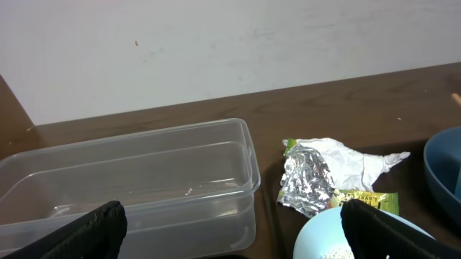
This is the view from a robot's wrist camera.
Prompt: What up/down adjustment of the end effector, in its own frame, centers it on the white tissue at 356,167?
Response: 108 mm down

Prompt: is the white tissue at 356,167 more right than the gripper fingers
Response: Yes

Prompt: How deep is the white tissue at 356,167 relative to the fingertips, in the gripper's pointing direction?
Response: About 183 mm

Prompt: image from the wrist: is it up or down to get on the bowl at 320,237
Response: Down

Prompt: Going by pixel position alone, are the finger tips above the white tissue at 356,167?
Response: No

